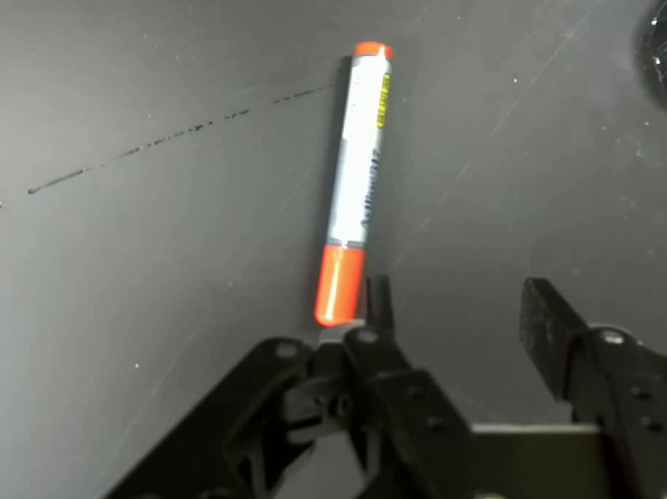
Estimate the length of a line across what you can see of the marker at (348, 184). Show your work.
Real size ~ 1.8 cm
Opposite edges: (332, 182), (373, 187)
Size in pixels = sqrt((373 - 332)**2 + (187 - 182)**2) = 41 px
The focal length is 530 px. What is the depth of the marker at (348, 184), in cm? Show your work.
Depth = focal length * real size / size in pixels = 530 * 1.8 / 41 = 23.3 cm
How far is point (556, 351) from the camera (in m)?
0.145
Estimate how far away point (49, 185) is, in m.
0.219
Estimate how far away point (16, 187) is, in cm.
21.6
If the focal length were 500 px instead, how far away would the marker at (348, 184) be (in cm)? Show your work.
Depth = focal length * real size / size in pixels = 500 * 1.8 / 41 = 22.0 cm
